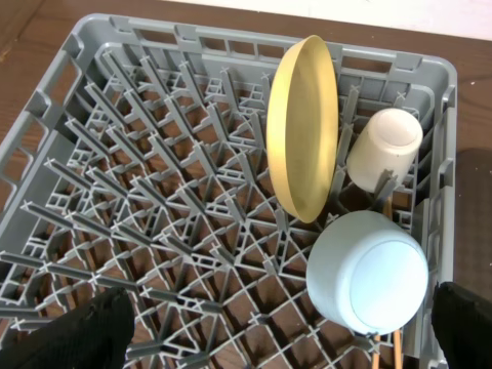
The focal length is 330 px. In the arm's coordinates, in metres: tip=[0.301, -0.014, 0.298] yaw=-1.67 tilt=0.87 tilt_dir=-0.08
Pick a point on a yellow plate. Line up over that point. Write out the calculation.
Yellow plate: pixel (301, 116)
Spot straight below the gripper: (281, 324)
Offset right in the picture: about 0.022 m
Offset up in the picture: about 0.213 m
Picture right, in the arm's axes = (cos(yaw), sin(yaw)) = (cos(-1.67), sin(-1.67)) = (-0.099, -0.995)
Picture up, in the arm's axes = (-sin(yaw), cos(yaw)) = (0.995, -0.099)
Move = offset right * picture right + offset up * picture up = 0.022 * (-0.099, -0.995) + 0.213 * (0.995, -0.099) = (0.210, -0.043) m
Goal = tip + move = (0.301, -0.014) + (0.210, -0.043) = (0.511, -0.057) m
Length of the move = sqrt(0.210^2 + (-0.043)^2) = 0.214 m
Already lined up (within 0.02 m)? 0.214 >= 0.02, so no
